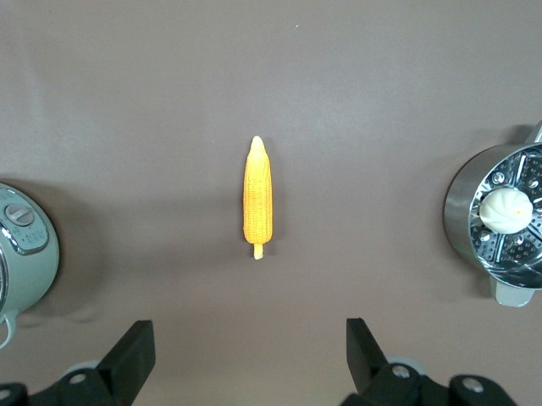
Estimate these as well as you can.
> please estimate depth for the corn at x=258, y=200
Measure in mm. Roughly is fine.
537
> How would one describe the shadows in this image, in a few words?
Soft and diffuse.
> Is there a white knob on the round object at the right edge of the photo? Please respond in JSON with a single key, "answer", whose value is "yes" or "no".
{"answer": "yes"}
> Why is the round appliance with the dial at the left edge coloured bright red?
The appliance at the left edge is not bright red but a pale greenish grey.
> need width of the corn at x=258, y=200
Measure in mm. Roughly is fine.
49
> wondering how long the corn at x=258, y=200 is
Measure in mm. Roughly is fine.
210
